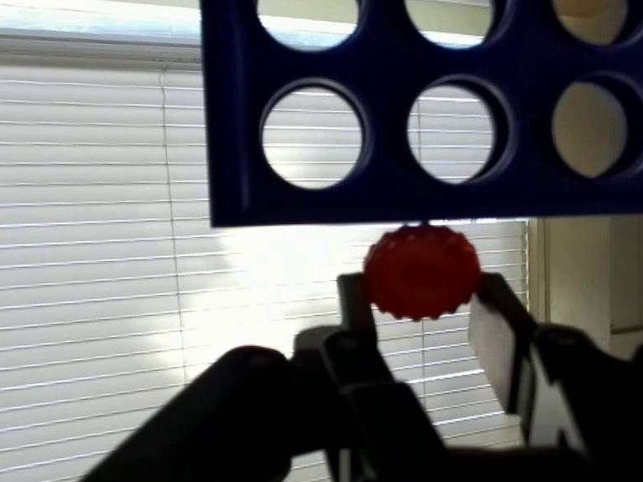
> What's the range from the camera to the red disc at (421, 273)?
156 mm
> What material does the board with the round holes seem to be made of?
Plastic
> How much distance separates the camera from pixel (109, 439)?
680 mm
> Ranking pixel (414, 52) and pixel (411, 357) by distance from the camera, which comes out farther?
pixel (411, 357)
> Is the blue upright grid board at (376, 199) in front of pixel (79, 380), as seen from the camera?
yep
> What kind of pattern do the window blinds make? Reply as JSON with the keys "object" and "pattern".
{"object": "window blinds", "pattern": "horizontal lines"}
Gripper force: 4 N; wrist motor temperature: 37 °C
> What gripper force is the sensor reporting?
The gripper force is 4 N.
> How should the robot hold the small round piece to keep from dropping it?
Grip it firmly by its edges
